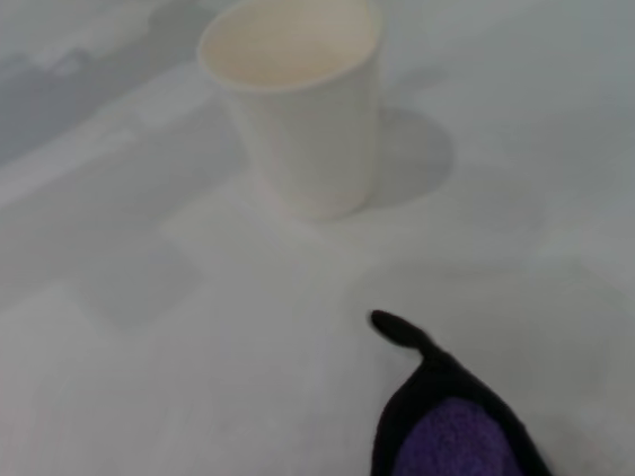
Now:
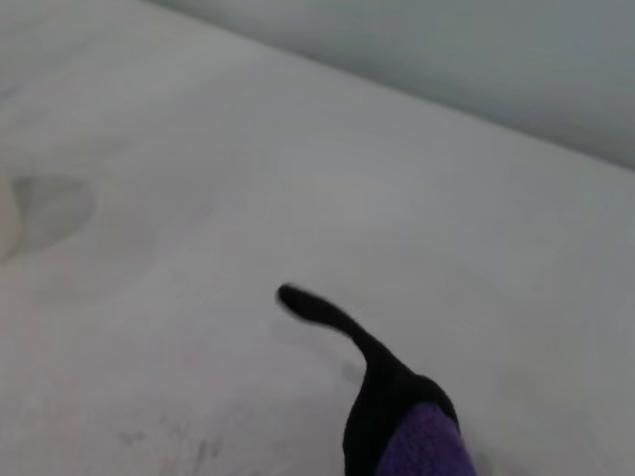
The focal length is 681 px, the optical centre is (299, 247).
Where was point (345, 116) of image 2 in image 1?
out of view
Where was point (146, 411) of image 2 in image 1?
[542, 434]
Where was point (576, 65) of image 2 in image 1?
out of view
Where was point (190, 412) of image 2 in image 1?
[600, 450]
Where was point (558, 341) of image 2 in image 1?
out of view
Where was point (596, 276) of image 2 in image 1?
out of view
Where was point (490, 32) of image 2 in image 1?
out of view
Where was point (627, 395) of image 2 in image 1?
out of view
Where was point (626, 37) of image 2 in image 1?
out of view
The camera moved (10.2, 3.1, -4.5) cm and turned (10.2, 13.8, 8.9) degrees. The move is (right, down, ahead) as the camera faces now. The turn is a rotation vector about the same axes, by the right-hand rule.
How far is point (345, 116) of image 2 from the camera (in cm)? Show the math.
Same point in image 1: out of view, so can't triangulate
Depth ~ 44.2 cm
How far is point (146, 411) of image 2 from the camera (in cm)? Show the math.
Same point in image 1: (542, 434)
Lens distortion: small
Without the rotation = (542, 434) rotated by (-10.2, -13.8, -8.9) degrees = (413, 528)
Disparity in x = 413 - 146 = 267 px
Pixels from centre = 413 - 299 = 114 px
Depth = (focal length * move right - pixels from centre * move ahead) / disparity = (681 * 10.2 - 114 * (-4.5)) / 267 = (6946.2 - (-513)) / 267 = 7459.2 / 267 = 27.9 cm
